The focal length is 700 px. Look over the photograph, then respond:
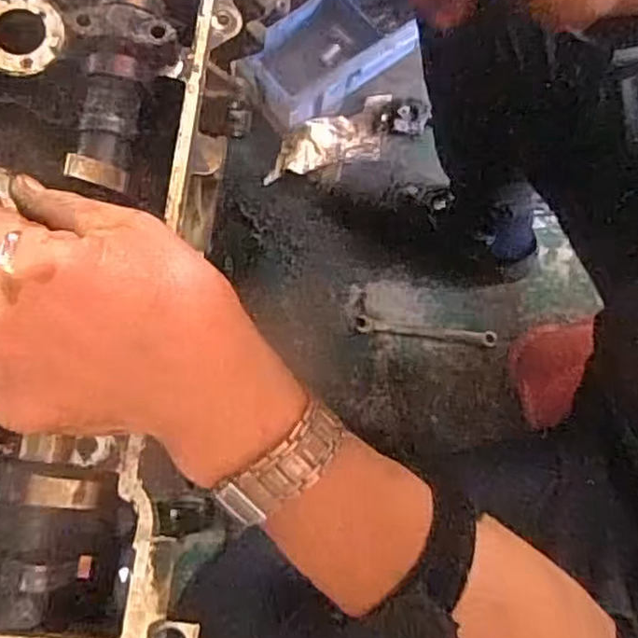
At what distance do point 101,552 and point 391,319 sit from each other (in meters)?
0.575

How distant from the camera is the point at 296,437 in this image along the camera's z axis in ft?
0.827

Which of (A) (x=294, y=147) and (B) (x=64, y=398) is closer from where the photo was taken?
(B) (x=64, y=398)

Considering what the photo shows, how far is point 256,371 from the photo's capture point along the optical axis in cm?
25.3

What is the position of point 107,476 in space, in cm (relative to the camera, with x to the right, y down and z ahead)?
(-8.5, 6.1, 28.2)

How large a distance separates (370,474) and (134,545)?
0.098 metres

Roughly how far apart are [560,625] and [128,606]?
0.551 ft

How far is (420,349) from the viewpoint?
2.685ft

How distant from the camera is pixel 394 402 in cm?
80.6

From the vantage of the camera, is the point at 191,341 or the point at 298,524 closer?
the point at 191,341

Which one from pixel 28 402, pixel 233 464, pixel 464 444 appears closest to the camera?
pixel 28 402

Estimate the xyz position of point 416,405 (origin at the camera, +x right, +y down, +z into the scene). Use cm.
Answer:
(10.4, 9.1, 80.5)

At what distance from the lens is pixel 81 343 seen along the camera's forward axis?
229mm

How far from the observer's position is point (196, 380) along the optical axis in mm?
245

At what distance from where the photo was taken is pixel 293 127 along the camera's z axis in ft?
2.763

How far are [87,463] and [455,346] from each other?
588 mm

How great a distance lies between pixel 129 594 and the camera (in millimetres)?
281

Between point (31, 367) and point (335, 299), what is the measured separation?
0.608m

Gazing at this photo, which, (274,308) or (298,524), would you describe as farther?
(274,308)

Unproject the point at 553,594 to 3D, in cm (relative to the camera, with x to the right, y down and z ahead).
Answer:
(9.2, 10.8, 30.8)

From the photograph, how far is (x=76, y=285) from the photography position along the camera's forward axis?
0.723 feet

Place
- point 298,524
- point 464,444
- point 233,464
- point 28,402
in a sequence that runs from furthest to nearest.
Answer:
point 464,444
point 298,524
point 233,464
point 28,402

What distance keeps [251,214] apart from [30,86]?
53.5cm
